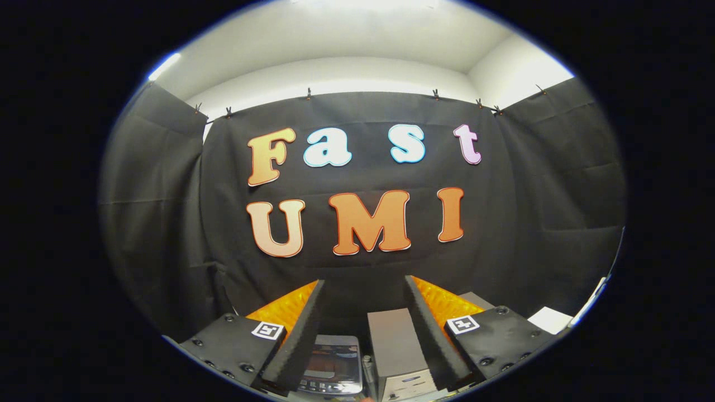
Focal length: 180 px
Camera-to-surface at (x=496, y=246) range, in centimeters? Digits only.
88.9
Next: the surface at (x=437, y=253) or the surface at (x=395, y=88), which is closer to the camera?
surface at (x=437, y=253)
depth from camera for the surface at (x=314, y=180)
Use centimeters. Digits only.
84.6
